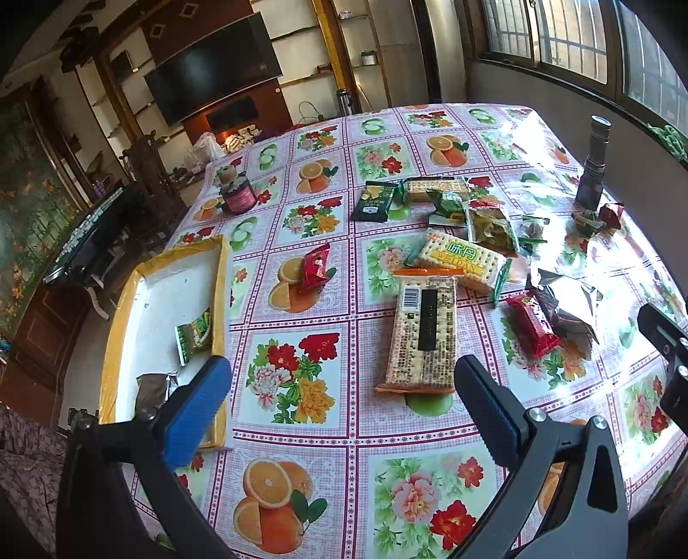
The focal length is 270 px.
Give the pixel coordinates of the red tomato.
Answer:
Can't see any red tomato.
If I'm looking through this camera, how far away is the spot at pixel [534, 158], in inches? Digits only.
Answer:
13.7
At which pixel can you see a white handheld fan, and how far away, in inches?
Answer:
No white handheld fan visible.
